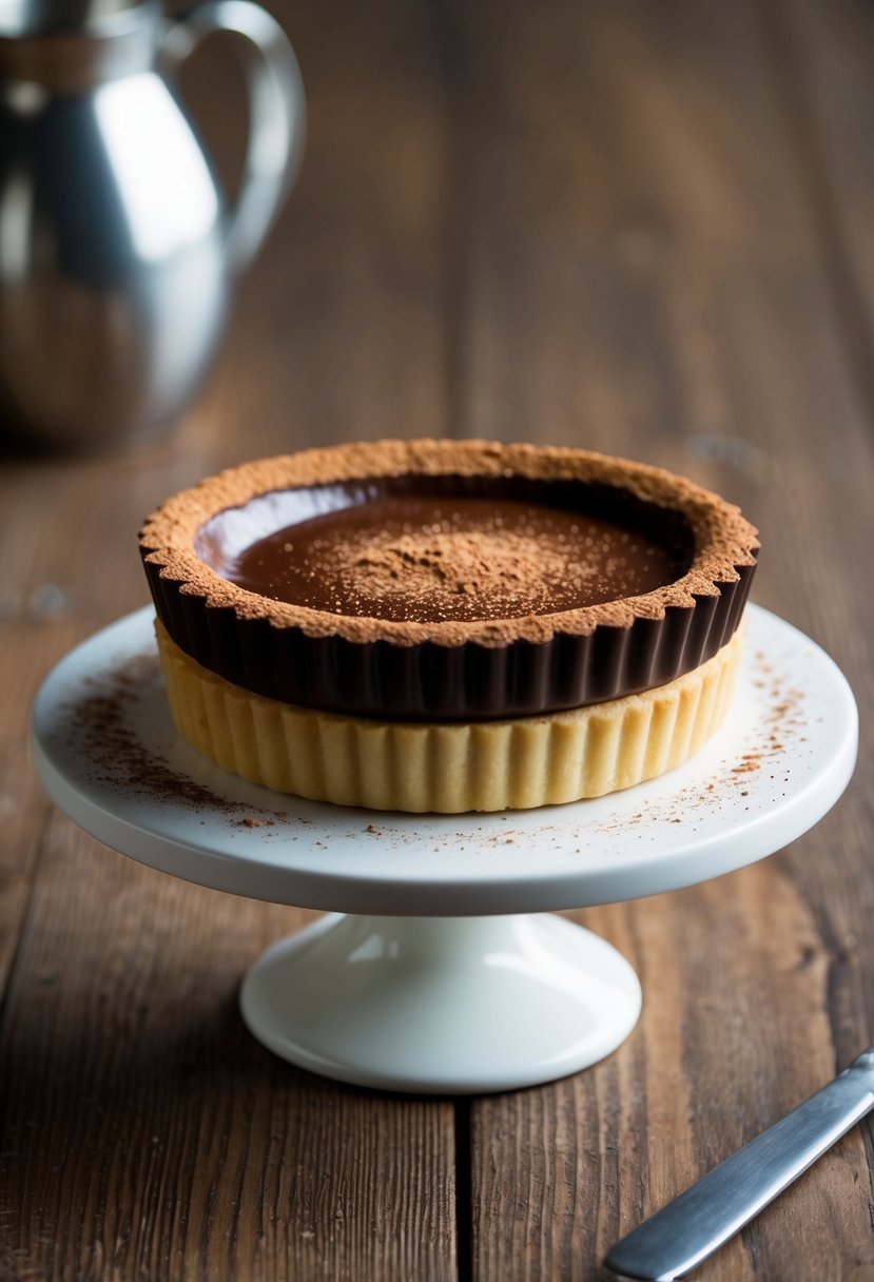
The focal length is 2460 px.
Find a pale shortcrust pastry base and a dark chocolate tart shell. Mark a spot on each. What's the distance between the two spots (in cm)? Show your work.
Pale shortcrust pastry base: at (447, 745), depth ≈ 46.1 cm
Dark chocolate tart shell: at (452, 646), depth ≈ 44.9 cm
Difference across the image ≈ 1.9 cm
Depth difference = 46.1 - 44.9 = 1.2 cm
Straight-line distance = sqrt(difference across the image^2 + depth difference^2) = sqrt(1.9^2 + 1.2^2) = 2.2 cm
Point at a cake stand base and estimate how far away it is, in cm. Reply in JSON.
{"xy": [444, 1002], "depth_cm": 51.1}
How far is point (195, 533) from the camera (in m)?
0.506
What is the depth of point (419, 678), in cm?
45.5
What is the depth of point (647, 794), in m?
0.477
